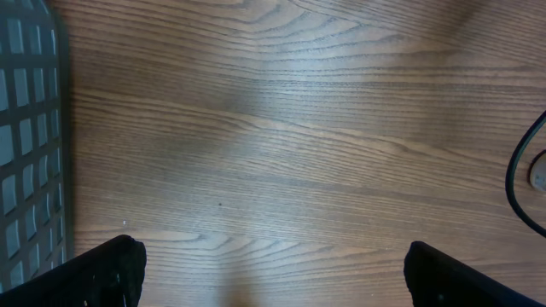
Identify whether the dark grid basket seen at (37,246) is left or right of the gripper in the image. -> left
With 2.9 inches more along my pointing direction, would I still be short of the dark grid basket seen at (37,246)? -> Yes.
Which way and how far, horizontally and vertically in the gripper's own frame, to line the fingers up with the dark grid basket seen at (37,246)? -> 8.0 inches left, then 4.0 inches down.
